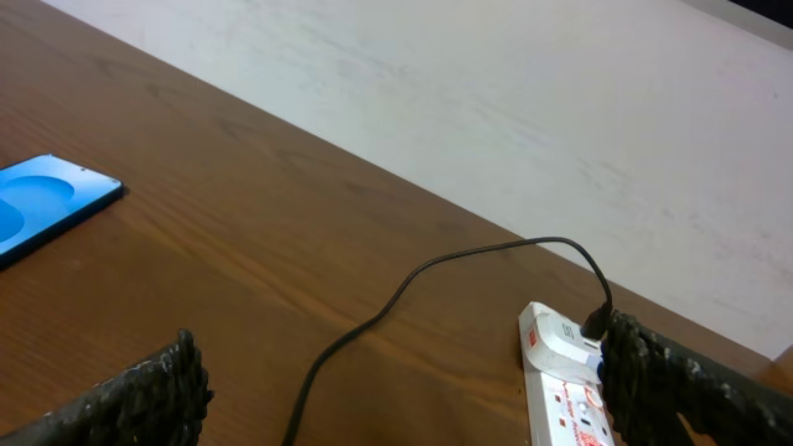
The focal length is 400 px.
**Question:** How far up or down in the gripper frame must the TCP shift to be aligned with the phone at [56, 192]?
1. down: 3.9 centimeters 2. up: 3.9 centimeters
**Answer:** 1. down: 3.9 centimeters

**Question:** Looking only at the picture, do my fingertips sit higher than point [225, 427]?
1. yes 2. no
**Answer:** 1. yes

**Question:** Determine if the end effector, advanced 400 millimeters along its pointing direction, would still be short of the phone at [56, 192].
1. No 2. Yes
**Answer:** 1. No

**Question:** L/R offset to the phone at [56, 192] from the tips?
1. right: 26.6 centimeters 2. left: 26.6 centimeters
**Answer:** 2. left: 26.6 centimeters

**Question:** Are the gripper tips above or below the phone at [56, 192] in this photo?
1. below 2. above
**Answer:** 1. below

